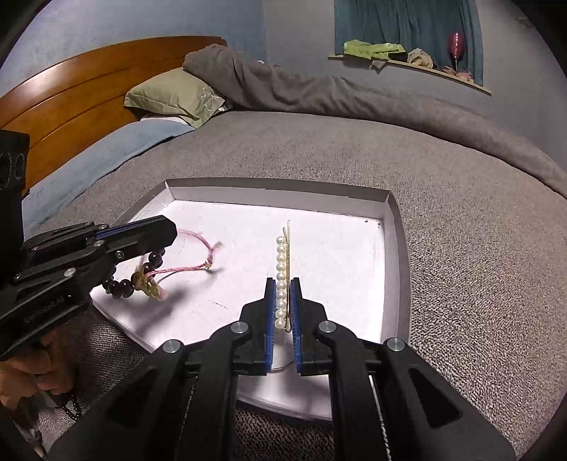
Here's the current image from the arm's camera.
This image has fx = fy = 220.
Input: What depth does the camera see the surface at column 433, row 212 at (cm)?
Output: Its depth is about 22.6cm.
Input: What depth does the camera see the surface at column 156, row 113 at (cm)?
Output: Its depth is about 74.6cm.
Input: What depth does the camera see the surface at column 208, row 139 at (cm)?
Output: Its depth is about 55.0cm.
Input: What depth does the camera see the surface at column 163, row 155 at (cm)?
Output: Its depth is about 48.5cm.
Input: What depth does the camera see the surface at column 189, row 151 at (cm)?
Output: Its depth is about 48.0cm.
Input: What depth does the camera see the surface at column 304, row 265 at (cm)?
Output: Its depth is about 18.1cm.
